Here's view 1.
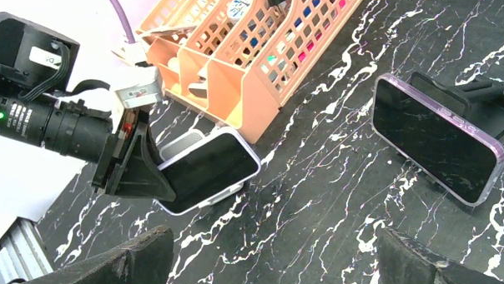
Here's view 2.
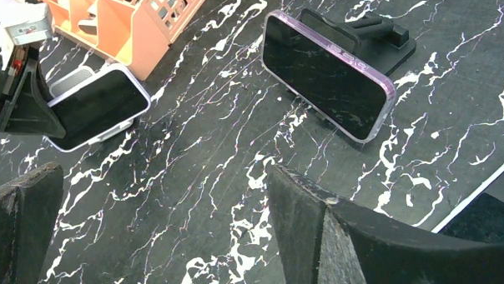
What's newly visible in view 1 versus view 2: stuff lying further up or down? up
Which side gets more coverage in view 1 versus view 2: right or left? left
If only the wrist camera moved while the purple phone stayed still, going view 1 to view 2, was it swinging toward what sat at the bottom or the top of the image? the bottom
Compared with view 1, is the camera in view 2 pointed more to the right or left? right
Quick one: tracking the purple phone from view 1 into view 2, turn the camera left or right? left
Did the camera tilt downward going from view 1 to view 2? yes
